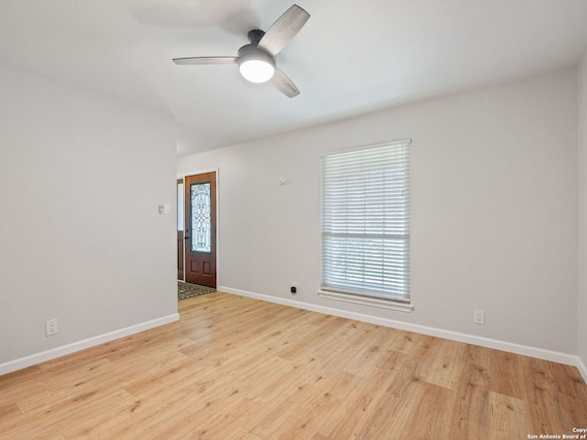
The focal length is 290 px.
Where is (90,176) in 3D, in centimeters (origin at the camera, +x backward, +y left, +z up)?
(-287, 208, 45)

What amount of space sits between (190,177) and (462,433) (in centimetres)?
543

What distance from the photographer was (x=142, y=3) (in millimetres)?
1712

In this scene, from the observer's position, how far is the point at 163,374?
7.65 ft

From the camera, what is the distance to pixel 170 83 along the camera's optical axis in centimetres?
272

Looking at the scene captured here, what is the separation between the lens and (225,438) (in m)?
1.65

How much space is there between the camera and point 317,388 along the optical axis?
2164mm

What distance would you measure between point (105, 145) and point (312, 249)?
2794 millimetres

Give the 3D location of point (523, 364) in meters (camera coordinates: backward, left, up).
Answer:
(-2.56, -2.00, -1.25)

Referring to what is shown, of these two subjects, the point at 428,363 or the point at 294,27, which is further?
the point at 428,363

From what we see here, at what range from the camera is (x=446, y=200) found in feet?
10.1

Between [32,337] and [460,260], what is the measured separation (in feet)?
13.5

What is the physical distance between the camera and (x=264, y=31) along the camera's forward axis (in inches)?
78.4

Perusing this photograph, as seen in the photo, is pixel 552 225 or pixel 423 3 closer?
pixel 423 3

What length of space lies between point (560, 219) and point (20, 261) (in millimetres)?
4713

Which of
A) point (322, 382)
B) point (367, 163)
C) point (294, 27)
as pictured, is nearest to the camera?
point (294, 27)

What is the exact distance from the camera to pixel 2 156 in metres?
2.33

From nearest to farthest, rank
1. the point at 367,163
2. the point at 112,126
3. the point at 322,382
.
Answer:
the point at 322,382 < the point at 112,126 < the point at 367,163

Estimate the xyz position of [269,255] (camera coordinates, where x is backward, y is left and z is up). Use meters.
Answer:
(-4.53, 0.39, -0.56)

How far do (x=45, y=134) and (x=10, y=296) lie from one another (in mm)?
1455

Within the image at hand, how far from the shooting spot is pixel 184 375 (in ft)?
7.61

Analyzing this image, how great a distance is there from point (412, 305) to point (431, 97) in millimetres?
2278

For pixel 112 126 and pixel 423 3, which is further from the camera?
pixel 112 126
